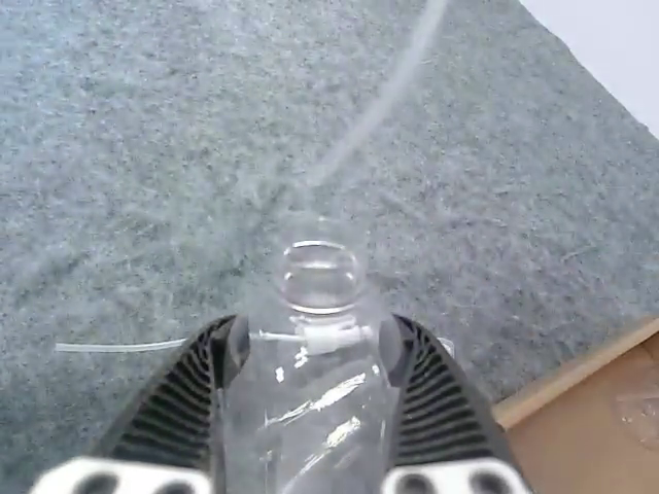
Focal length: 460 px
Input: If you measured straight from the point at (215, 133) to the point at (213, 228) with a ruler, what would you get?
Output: 6.5 cm
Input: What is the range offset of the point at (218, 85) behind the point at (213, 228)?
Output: 4.7 cm
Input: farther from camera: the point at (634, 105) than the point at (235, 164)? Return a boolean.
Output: true
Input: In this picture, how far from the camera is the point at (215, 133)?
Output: 27.6 cm
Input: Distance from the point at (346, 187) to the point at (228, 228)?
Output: 7.8 cm
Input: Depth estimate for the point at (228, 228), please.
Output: 24.9 cm
